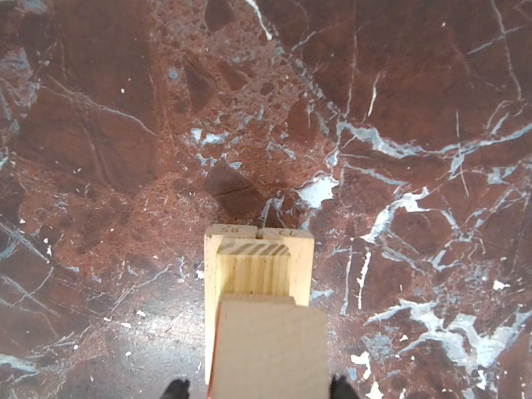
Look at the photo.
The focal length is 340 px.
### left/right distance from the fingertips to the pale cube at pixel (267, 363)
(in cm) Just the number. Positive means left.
-0.5

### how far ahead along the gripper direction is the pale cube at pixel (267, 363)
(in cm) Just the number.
0.7

